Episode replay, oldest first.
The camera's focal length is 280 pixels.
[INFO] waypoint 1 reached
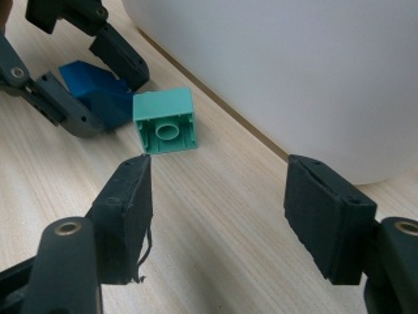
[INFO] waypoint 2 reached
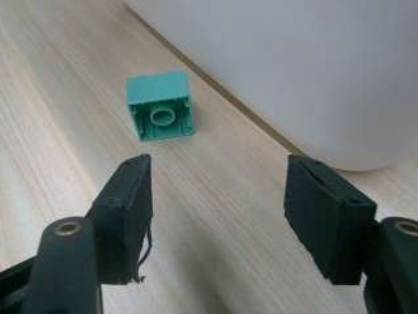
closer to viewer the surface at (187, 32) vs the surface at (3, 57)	surface at (187, 32)
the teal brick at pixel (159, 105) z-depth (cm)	14.7
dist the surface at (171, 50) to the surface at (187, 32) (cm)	4.5
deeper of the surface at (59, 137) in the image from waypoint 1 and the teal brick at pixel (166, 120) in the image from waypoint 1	surface at (59, 137) in the image from waypoint 1
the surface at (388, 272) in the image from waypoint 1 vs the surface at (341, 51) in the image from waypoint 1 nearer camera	surface at (388, 272) in the image from waypoint 1
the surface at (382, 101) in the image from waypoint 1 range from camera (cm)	8.2
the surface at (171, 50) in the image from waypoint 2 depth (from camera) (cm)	21.0
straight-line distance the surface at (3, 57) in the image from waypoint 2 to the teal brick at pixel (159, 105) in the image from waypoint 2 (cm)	15.6
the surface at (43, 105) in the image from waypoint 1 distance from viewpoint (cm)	14.4
